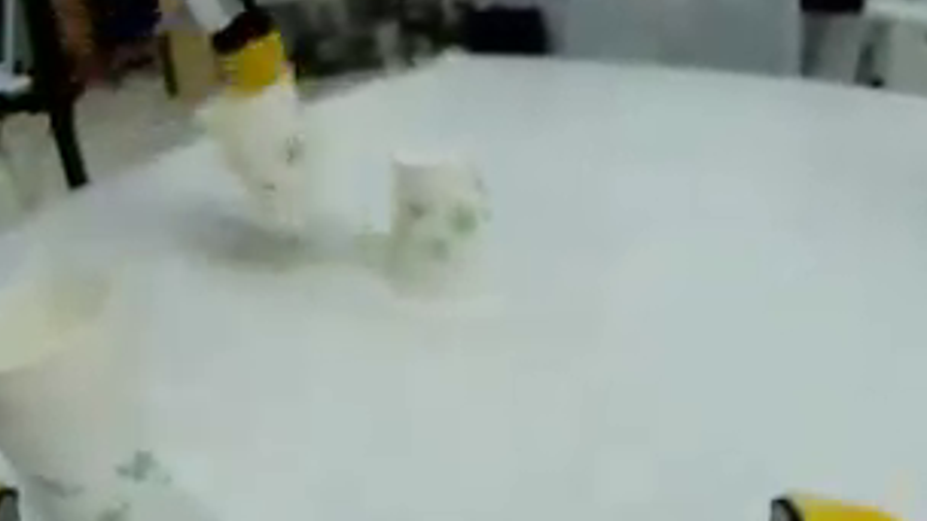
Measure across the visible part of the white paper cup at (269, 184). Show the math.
Physical span ~ 9.9 cm
Edges: (244, 96), (284, 234)
Apparent span = sqrt((284 - 244)**2 + (234 - 96)**2) = 144 px
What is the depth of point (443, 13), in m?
5.421
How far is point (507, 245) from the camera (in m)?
0.459
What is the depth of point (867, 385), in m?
0.250
